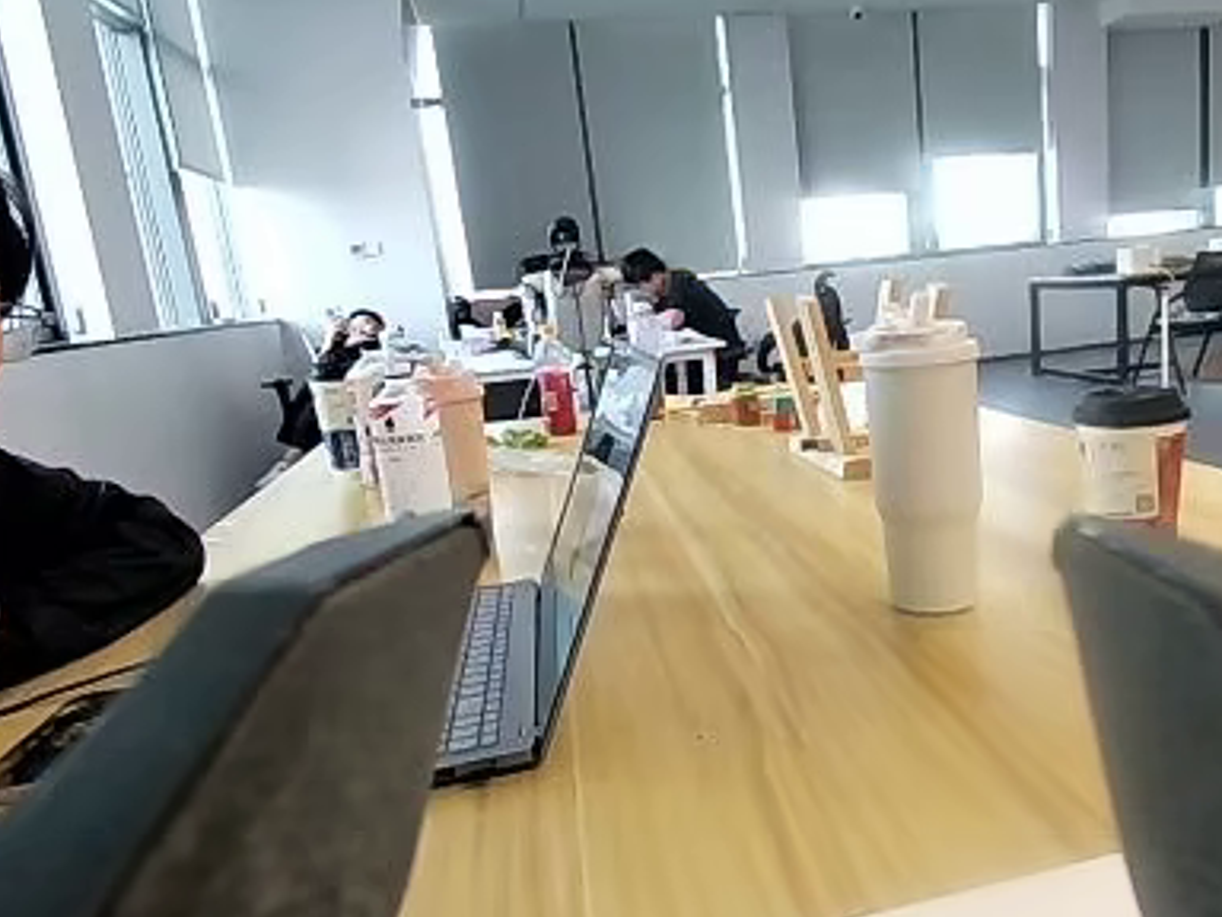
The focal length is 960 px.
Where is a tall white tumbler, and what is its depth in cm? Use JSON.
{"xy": [924, 453], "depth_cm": 61.1}
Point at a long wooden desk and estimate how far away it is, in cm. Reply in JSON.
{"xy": [749, 695], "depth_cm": 55.1}
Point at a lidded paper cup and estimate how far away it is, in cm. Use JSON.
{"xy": [1131, 453], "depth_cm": 62.7}
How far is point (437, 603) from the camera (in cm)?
8.8
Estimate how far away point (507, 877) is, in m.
0.410
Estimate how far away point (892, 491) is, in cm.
62.8
